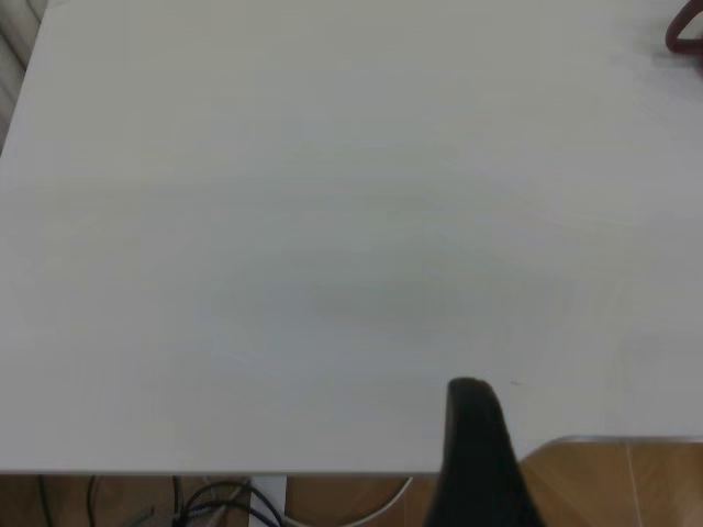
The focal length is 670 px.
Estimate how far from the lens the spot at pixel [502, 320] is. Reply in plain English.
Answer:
Approximately 48.7 centimeters.
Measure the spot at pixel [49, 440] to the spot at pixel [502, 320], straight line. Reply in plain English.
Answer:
About 32.6 centimeters, straight-line.
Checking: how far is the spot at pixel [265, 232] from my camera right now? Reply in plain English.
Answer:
The depth is 53.1 centimeters.
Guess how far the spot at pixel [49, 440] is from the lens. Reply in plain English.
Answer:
46.5 centimeters or so.
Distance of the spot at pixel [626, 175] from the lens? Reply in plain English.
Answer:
Roughly 53.7 centimeters.
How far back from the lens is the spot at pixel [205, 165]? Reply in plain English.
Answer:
Looks like 56.2 centimeters.
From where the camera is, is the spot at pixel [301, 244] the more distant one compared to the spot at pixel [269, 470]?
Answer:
yep
